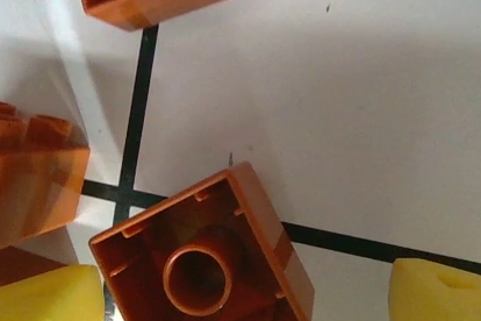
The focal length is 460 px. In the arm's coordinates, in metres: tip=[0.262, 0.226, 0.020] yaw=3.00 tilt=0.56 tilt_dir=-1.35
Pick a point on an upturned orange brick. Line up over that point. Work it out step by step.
Upturned orange brick: at (202, 276)
Spot straight below the gripper: (243, 287)
Gap right in the image ≈ -0.010 m
Gap up in the image ≈ 0.001 m
Image right, in the arm's axes = (cos(yaw), sin(yaw)) = (cos(3.00), sin(3.00)) = (-0.990, 0.141)
Image up, in the arm's axes = (-sin(yaw), cos(yaw)) = (-0.141, -0.990)
Move = gap right * image right + gap up * image up = -0.010 * (-0.990, 0.141) + 0.001 * (-0.141, -0.990) = (0.010, -0.002) m
Goal = tip + move = (0.262, 0.226) + (0.010, -0.002) = (0.272, 0.224) m
Length of the move = sqrt(0.010^2 + (-0.002)^2) = 0.010 m
Lined up already (within 0.02 m)? 0.010 < 0.02, so yes
